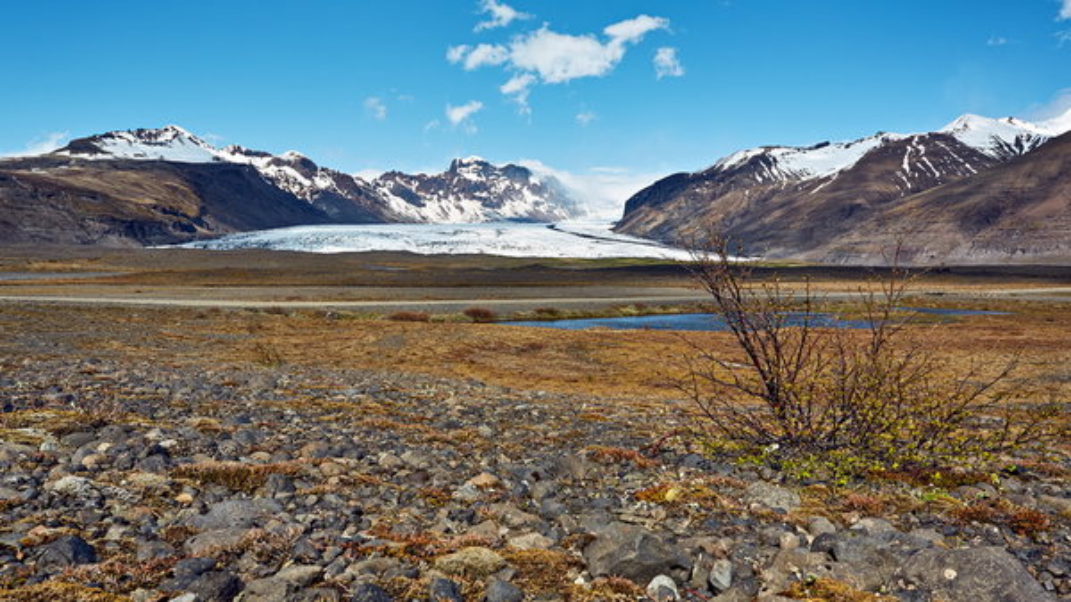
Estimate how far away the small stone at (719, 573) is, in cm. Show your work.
Edge pixels: (721, 559), (721, 592)
Physical span ≈ 30.3 cm
Span in pixels = 592 − 559 = 33 px
Focal length ≈ 650 px
Depth = focal length × physical span ÷ span in pixels = 650 × 30.3 ÷ 33 = 596.8 cm
